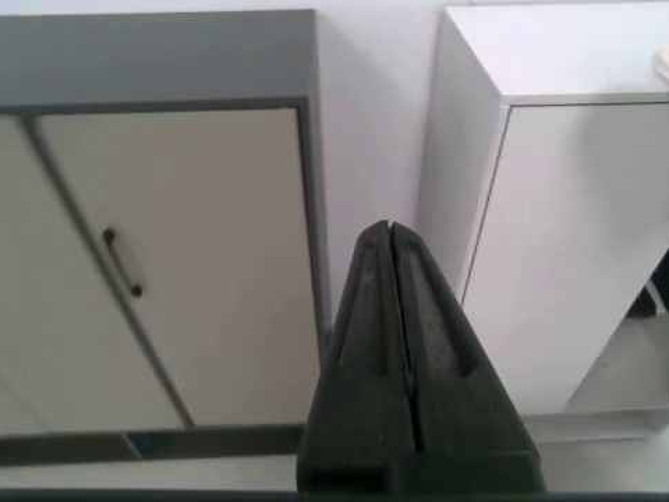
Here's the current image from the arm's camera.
Input: Tell me the distance from the camera to the spot at <377, 94>. [inches] Just the number.
Output: 26.0
Input: Tell me the distance from the camera to the spot at <108, 188>. [inches] Just the number.
Output: 17.6
Input: Tell me the distance from the camera to the spot at <78, 176>. [inches] Just the number.
Output: 17.2
Input: Tell me the distance from the camera to the spot at <81, 137>. [inches] Just the number.
Output: 16.1
Input: Tell me the distance from the camera to the spot at <176, 165>. [inches] Just the number.
Output: 17.0
